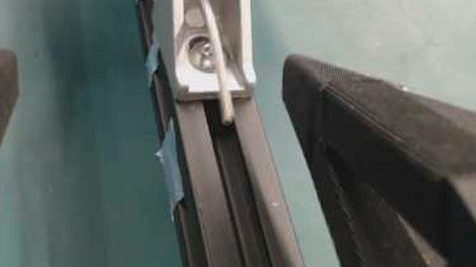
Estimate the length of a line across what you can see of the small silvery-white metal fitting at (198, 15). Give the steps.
Physical size: about 2.4 cm
Edges: (153, 16), (249, 14)
Size in pixels = sqrt((249 - 153)^2 + (16 - 14)^2) = 96 px
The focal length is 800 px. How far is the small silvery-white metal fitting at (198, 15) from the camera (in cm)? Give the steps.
Depth = focal length * physical size / size in pixels = 800 * 2.4 / 96 = 20.0 cm
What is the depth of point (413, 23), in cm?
26.6
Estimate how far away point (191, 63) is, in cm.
18.5
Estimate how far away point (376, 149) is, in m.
0.118
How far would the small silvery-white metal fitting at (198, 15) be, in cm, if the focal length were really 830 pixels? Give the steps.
Depth = focal length * physical size / size in pixels = 830 * 2.4 / 96 = 20.8 cm
